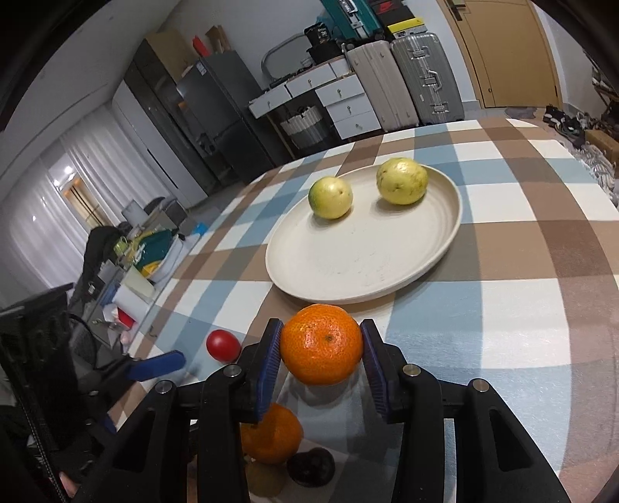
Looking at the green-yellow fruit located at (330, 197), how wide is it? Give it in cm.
Somewhere near 4.3 cm.
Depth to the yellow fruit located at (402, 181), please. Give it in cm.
It's about 17.8 cm away.
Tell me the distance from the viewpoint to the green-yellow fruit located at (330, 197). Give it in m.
Estimated at 0.215 m.
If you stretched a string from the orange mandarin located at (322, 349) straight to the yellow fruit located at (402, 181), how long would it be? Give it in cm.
~15.0 cm
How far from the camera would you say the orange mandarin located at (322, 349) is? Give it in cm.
That's 9.4 cm.
